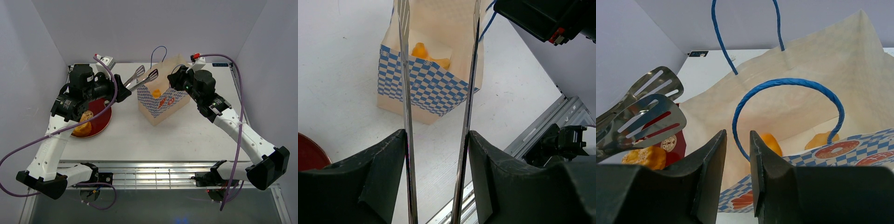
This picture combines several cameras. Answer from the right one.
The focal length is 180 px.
side shift to align with the red-orange prints at (836, 150): right: 103 millimeters
the paper bag at (805, 93) L/R of the jaws: right
TCP to the paper bag at (805, 93) along tool axis: 168 millimeters
the red-orange prints at (836, 150) depth along approach from the gripper tips: 11 millimeters
